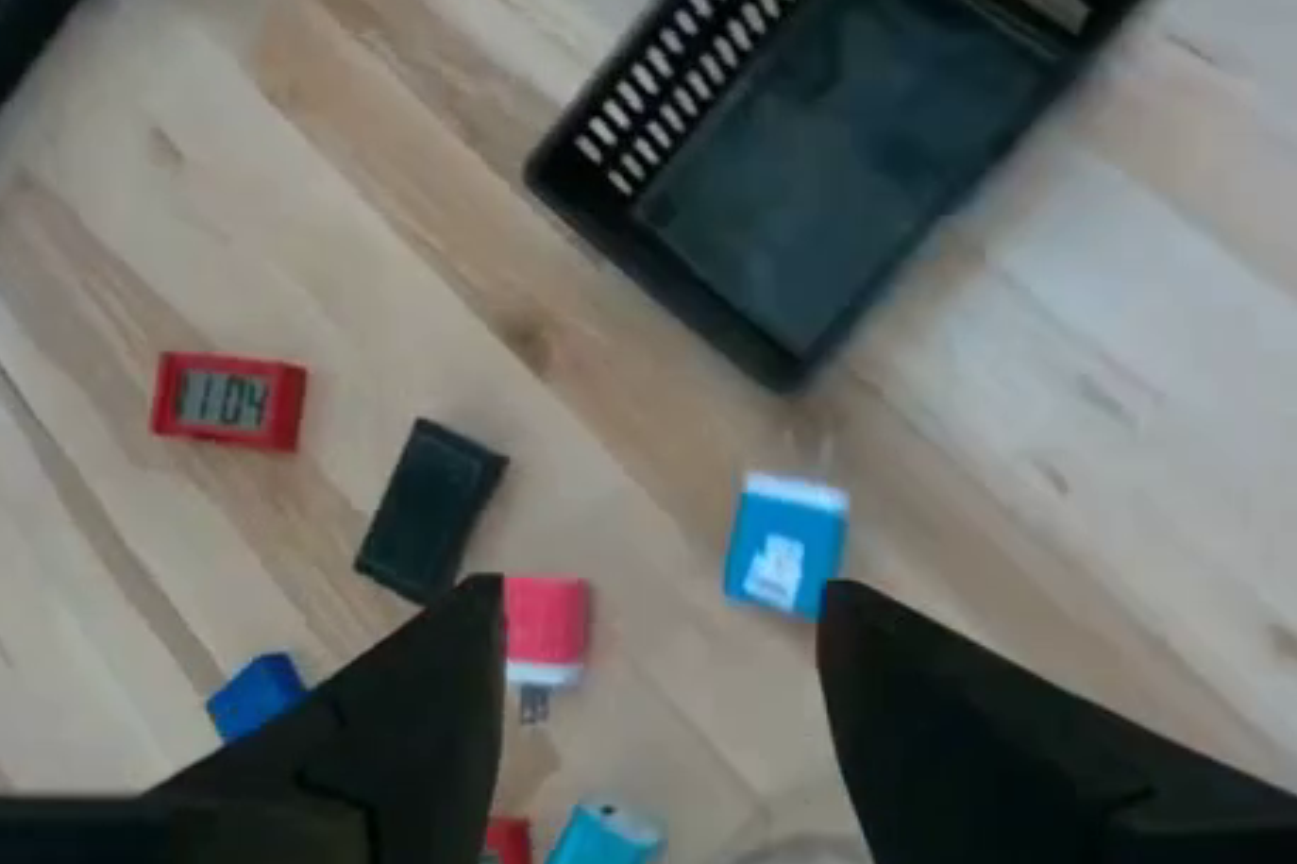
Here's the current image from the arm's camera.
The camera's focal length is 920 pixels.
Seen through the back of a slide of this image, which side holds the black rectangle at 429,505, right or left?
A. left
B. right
B. right
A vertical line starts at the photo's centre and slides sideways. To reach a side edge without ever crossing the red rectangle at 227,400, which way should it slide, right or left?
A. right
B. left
A. right
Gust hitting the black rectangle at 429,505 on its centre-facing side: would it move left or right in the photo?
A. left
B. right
A. left
